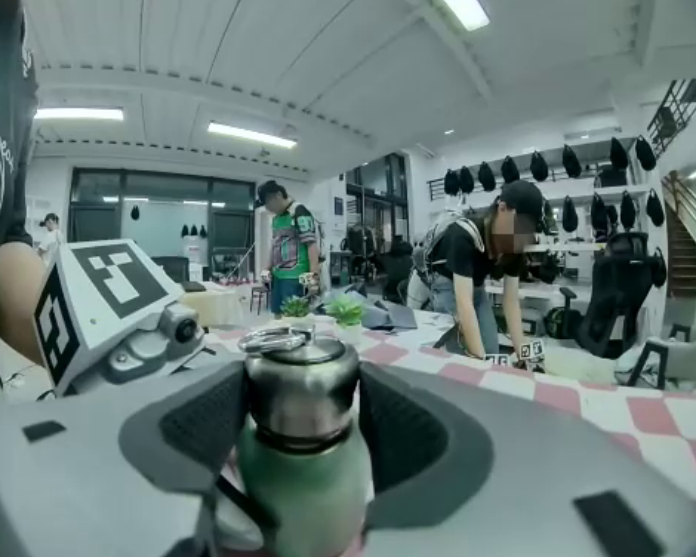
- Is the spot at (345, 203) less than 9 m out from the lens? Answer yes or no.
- Yes.
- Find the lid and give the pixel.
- (299, 391)
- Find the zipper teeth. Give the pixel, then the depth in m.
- The camera can't see the zipper teeth from here.
